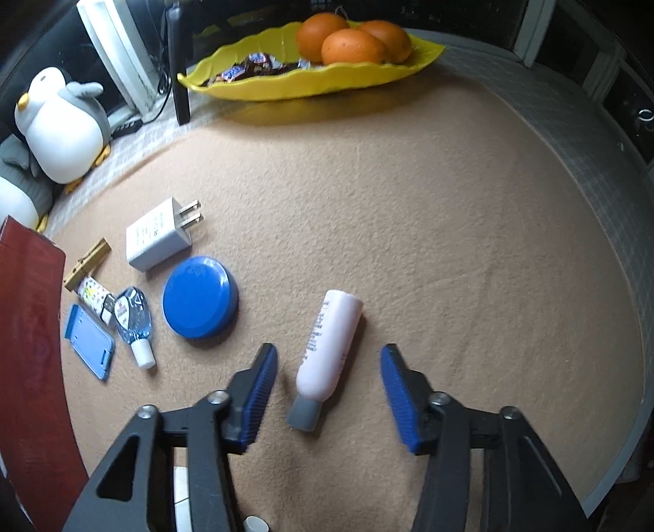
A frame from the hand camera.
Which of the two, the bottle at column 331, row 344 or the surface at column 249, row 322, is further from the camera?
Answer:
The surface at column 249, row 322.
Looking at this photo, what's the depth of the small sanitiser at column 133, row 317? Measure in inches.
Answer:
Roughly 5.1 inches.
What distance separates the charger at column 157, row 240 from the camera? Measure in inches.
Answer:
Roughly 5.4 inches.
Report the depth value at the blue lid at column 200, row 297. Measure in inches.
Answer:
Roughly 5.2 inches.
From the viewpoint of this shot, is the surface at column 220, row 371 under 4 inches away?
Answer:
No.
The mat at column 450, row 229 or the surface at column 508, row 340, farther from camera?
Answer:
The mat at column 450, row 229.
